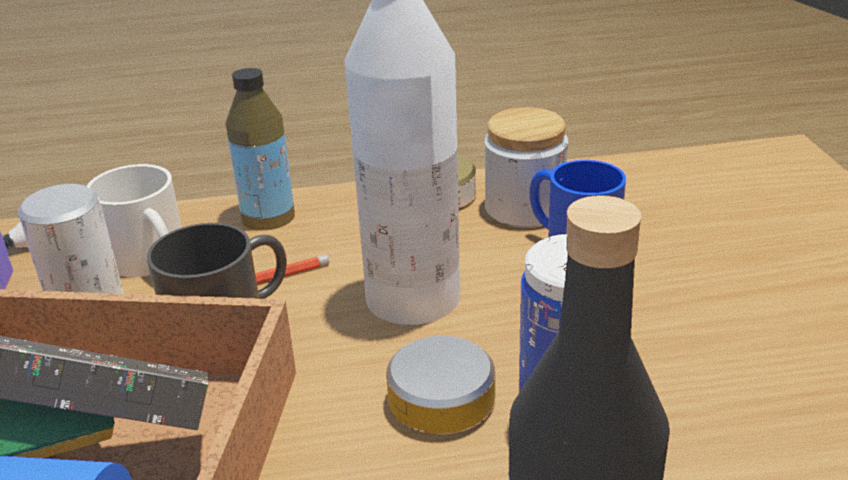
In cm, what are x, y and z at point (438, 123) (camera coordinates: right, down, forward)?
(1.1, -9.2, 72.7)

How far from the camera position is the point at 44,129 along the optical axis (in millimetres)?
3003

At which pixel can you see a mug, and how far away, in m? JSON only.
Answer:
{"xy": [136, 216], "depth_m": 0.868}

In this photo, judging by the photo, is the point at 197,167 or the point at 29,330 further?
the point at 197,167

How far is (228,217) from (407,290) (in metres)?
0.285

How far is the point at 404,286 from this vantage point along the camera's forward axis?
0.796 meters

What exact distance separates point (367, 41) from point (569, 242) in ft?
1.211

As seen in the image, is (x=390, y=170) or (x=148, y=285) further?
(x=148, y=285)

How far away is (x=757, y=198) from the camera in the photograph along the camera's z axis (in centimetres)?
98.3

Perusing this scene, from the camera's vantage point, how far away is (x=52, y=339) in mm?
767

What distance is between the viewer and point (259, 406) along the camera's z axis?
2.183 ft

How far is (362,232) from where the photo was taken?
2.615 feet

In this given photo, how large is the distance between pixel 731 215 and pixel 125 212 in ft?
1.990

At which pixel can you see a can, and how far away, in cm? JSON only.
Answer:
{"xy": [69, 240], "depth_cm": 77.2}

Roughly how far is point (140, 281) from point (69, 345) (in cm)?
13.6

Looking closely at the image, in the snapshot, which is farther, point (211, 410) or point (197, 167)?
point (197, 167)

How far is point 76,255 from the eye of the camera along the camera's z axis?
78.1 centimetres

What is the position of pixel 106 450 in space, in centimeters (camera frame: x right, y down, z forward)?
(-24.0, 15.9, 69.5)

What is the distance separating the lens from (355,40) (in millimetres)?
718
